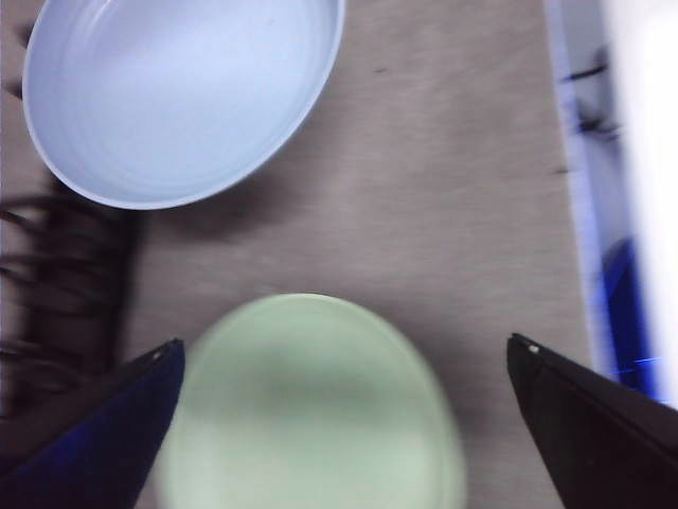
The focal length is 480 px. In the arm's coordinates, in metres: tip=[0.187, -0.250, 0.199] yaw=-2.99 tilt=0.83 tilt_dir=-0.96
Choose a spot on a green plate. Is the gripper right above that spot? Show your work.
Green plate: at (313, 407)
Where the gripper would land: (493, 409)
Offset right in the image ≈ -0.114 m
Offset up in the image ≈ 0.003 m
Image right, in the arm's axes = (cos(yaw), sin(yaw)) = (cos(-2.99), sin(-2.99)) = (-0.989, -0.151)
Image up, in the arm's axes = (-sin(yaw), cos(yaw)) = (0.151, -0.989)
Move = offset right × image right + offset up × image up = -0.114 × (-0.989, -0.151) + 0.003 × (0.151, -0.989) = (0.113, 0.014) m
Target = tip + move = (0.187, -0.250) + (0.113, 0.014) = (0.300, -0.236) m
Distance to move = √(0.113² + 0.014²) = 0.114 m
Lined up (within 0.02 m)? 0.114 ≥ 0.02, so no
